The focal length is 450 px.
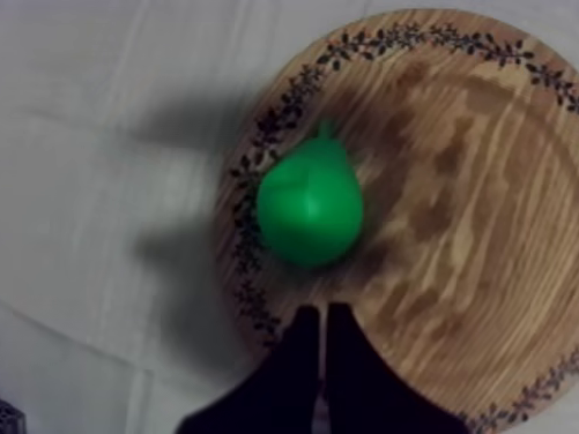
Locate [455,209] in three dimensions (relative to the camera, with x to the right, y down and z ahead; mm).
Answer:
(110, -5, 285)

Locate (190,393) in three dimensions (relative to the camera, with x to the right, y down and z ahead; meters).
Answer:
(-0.075, 0.129, 0.308)

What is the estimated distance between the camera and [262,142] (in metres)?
0.292

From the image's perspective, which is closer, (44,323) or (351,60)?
(351,60)

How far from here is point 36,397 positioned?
0.325 metres

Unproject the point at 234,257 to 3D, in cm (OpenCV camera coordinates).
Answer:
(-3.7, 2.7, 29.4)

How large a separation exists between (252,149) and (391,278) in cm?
12.5

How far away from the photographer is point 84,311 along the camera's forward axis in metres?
0.318

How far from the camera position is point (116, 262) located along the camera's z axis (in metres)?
0.314

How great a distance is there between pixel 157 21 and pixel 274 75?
106 mm

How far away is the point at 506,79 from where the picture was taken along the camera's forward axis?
27.6 centimetres

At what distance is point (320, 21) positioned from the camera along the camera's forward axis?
29.5 cm

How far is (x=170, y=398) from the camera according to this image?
31.0cm

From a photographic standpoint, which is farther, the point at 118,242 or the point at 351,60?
the point at 118,242

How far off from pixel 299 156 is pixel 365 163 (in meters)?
0.057

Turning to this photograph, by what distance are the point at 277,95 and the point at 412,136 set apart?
3.67 inches

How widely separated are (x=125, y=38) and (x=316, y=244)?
0.720ft

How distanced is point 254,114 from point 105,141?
0.388 feet

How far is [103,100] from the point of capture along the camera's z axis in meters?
0.315

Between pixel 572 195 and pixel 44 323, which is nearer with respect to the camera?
pixel 572 195

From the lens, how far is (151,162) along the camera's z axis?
31.0 cm
